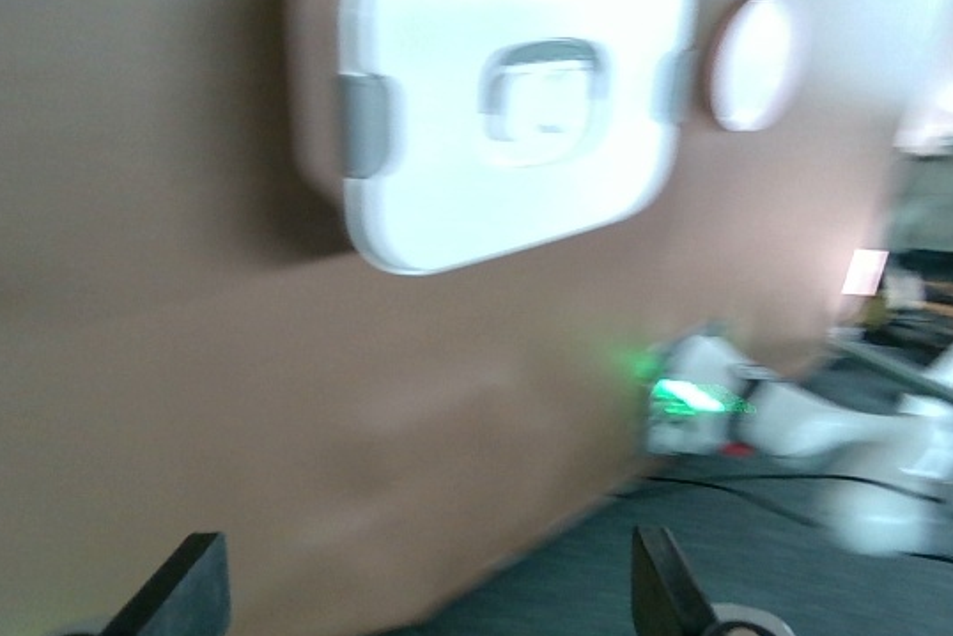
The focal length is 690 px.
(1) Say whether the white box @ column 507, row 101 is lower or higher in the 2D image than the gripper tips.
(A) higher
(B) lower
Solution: (A) higher
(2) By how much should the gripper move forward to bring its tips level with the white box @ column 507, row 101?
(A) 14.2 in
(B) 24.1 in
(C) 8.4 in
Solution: (A) 14.2 in
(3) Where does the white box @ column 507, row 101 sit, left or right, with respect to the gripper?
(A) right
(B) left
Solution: (A) right
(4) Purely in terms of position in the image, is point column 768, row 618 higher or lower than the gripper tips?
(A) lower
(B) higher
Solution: (A) lower
